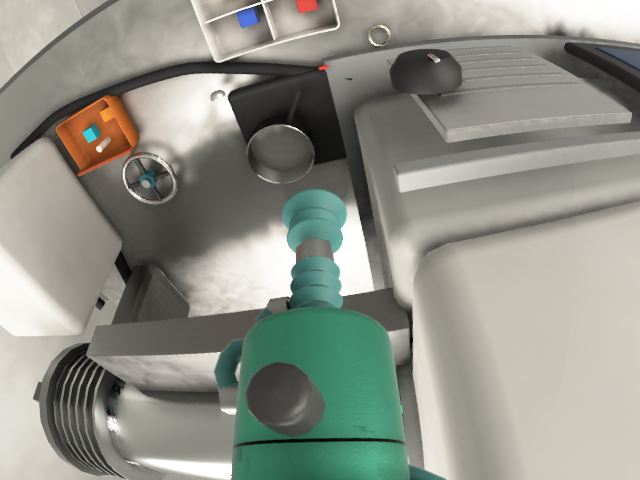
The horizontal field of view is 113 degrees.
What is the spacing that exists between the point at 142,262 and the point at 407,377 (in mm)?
757

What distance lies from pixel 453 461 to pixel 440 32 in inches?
22.57

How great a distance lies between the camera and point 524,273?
20.6cm

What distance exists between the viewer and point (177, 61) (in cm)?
46.5

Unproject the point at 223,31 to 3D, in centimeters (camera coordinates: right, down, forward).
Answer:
(-15.6, -33.6, 43.5)

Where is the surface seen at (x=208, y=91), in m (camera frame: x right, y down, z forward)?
(-0.197, -0.262, 0.511)

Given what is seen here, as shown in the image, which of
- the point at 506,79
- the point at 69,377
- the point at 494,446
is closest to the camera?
the point at 494,446

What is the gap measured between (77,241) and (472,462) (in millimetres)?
766

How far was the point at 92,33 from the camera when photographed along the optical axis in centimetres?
39.9

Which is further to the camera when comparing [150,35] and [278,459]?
[150,35]

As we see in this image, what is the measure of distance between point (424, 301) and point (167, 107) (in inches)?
21.56

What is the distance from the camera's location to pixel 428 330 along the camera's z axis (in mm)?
224

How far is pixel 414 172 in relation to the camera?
0.214 metres

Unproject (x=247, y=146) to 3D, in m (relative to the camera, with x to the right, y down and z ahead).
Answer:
(-0.132, -0.170, 0.567)

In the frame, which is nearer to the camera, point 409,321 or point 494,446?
point 494,446

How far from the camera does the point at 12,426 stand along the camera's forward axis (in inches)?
47.40

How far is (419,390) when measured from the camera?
0.318m

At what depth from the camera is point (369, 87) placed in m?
0.491

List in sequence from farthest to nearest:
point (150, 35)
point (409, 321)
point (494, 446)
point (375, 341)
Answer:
1. point (150, 35)
2. point (409, 321)
3. point (494, 446)
4. point (375, 341)

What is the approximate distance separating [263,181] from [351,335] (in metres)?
0.615

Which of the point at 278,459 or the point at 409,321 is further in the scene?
the point at 409,321

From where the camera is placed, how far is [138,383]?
1.598 feet

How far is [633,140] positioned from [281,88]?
1.587ft
